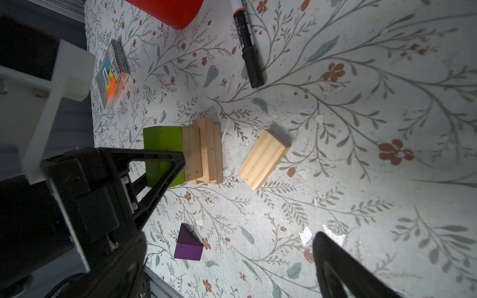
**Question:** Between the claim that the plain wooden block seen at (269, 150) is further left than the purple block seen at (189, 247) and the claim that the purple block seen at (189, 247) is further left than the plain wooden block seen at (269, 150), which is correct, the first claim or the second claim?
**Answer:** The second claim.

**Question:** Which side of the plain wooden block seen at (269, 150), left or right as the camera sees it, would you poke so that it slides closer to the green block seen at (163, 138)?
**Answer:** Right.

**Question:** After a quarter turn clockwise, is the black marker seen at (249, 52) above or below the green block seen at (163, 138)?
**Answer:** Below.

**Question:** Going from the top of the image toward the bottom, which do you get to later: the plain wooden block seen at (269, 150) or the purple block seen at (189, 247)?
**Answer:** The purple block.

